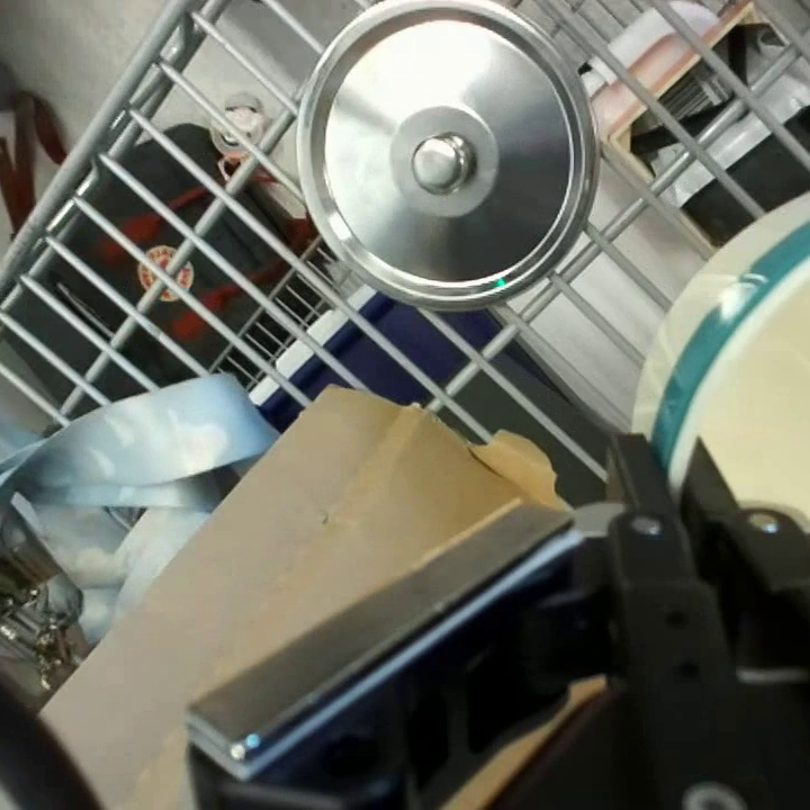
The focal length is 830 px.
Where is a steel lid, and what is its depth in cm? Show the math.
Pixel: (450, 162)
Endpoints: (298, 154), (595, 154)
Apparent size = 595 - 298 = 297 px
Actual size ≈ 9.8 cm
Depth = focal length · actual size / apparent size = 830 · 9.8 / 297 = 27.4 cm
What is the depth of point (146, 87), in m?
0.285
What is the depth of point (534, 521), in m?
0.125
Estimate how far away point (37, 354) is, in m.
0.326
